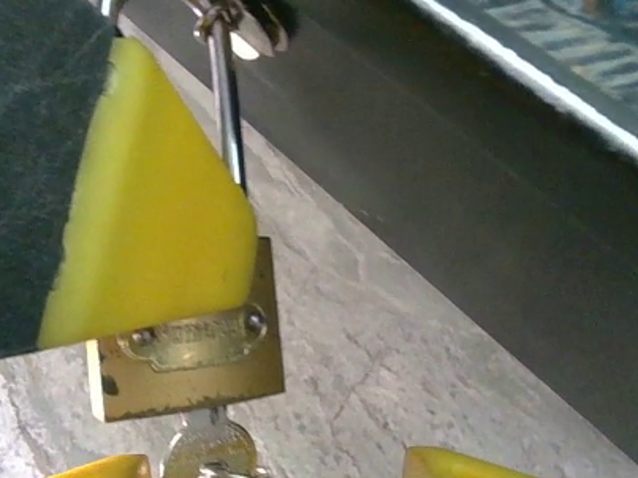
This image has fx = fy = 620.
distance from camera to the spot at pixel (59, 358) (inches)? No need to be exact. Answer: Roughly 6 in.
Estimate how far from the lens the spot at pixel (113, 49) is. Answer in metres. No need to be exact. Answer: 0.07 m, roughly.
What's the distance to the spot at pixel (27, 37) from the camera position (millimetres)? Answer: About 60 mm.
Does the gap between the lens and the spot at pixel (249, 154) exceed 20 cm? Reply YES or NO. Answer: NO
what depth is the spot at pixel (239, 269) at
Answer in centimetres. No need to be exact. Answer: Looks like 9 cm.
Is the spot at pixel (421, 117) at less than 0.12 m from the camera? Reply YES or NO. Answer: YES
